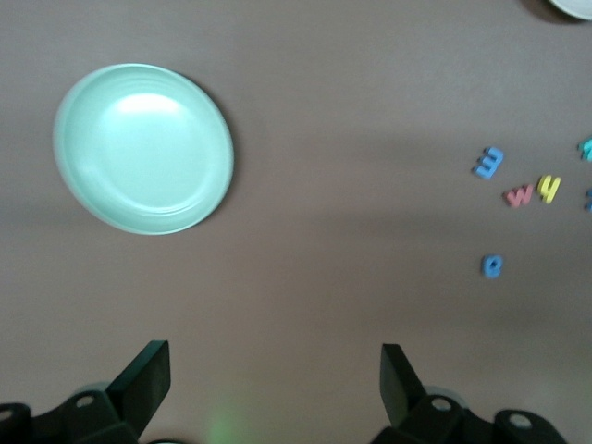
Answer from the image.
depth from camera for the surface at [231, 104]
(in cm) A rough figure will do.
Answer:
about 43 centimeters
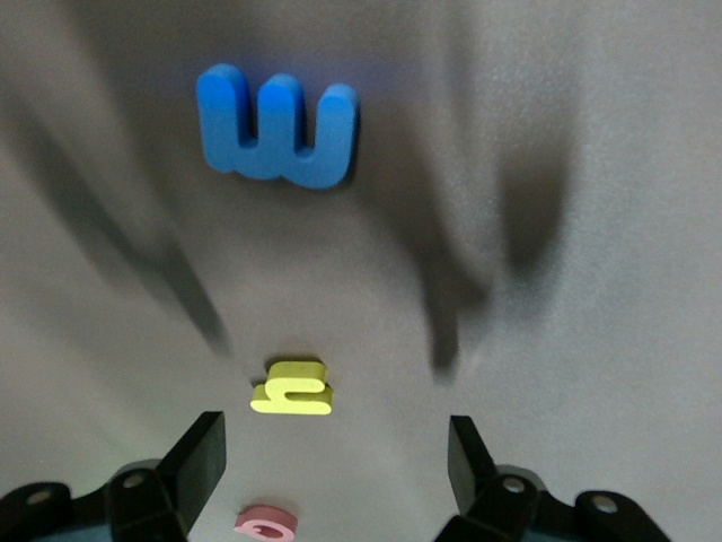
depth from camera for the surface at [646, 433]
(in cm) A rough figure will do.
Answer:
about 17 centimeters
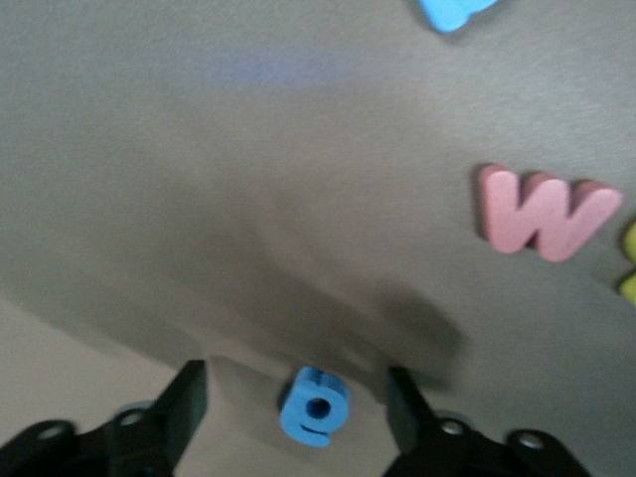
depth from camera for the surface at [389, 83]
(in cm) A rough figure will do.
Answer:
about 11 centimeters
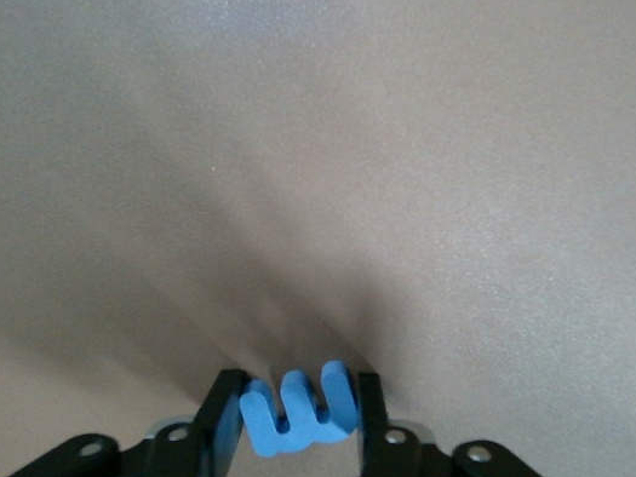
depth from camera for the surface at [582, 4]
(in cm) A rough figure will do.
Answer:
about 13 centimeters
